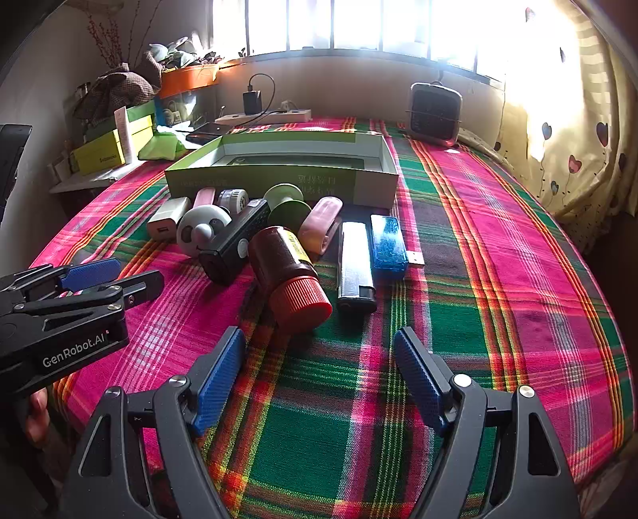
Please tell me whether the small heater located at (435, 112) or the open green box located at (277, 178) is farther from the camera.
It would be the small heater.
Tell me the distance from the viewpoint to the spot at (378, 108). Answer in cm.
Looks like 58.2 centimeters.
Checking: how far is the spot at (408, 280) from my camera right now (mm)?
I'd estimate 153 millimeters.
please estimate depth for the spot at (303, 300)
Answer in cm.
11.0 centimeters or so.
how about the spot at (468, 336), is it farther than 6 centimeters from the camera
yes
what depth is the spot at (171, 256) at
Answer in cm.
Its depth is about 17.3 centimeters.
